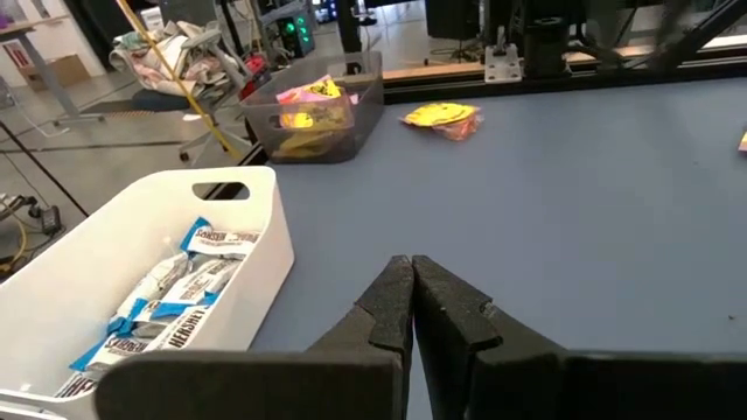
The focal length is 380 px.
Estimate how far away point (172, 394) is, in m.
0.04
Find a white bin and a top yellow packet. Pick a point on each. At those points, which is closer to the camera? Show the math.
White bin: pixel (63, 296), depth ≈ 26.0 cm
Top yellow packet: pixel (434, 114), depth ≈ 49.6 cm
Comparison: 26.0 < 49.6
Closer: white bin
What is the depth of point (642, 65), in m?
0.49
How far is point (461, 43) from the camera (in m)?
3.18
